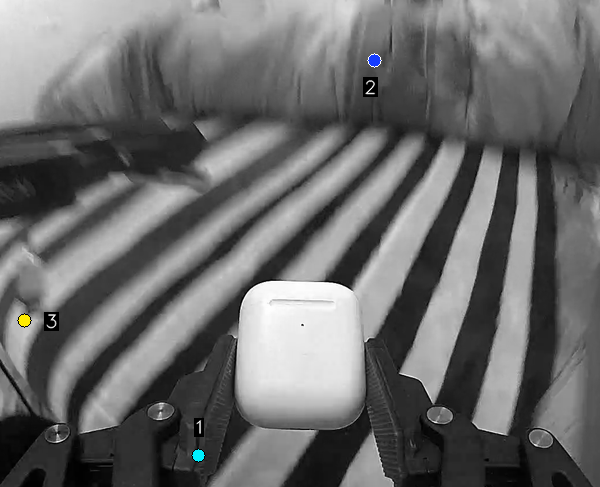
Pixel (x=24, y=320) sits 32 cm from the camera.
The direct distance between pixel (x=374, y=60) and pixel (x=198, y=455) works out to 61 cm.
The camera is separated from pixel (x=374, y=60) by 53 cm.
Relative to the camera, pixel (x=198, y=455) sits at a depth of 6 cm.
